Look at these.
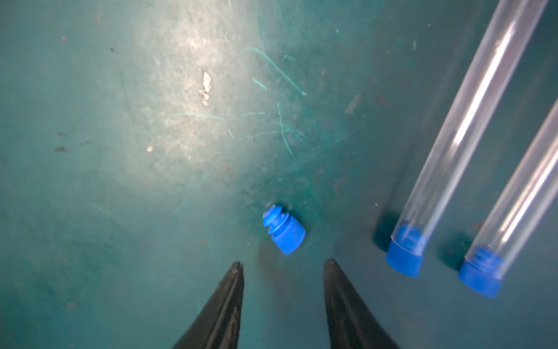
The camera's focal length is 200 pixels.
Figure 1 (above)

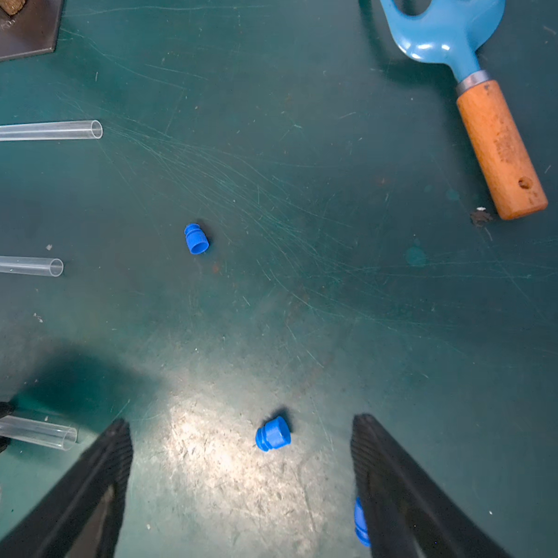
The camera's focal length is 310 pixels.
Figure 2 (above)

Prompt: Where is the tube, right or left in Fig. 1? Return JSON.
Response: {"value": "right"}

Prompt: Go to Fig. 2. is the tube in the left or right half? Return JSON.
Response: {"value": "left"}

